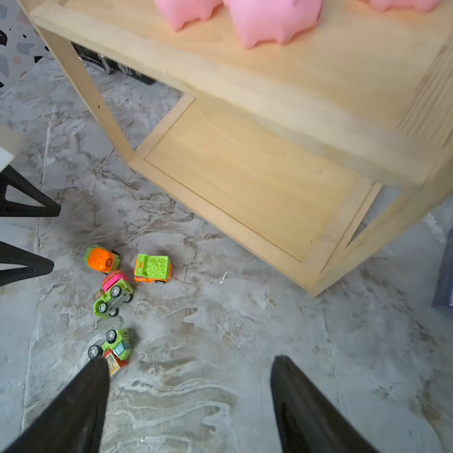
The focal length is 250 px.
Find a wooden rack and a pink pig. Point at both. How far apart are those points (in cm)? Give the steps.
Wooden rack: at (381, 101), depth ≈ 11.1 cm
Pink pig: at (265, 19), depth ≈ 12.7 cm
Gap across the image ≈ 6.5 cm
Depth gap = 12.7 − 11.1 = 1.6 cm
Straight-line distance = √(gap across the image² + depth gap²) = √(6.5² + 1.6²) = 6.7 cm
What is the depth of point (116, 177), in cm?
40.2
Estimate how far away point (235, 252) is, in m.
0.317
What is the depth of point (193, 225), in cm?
34.3
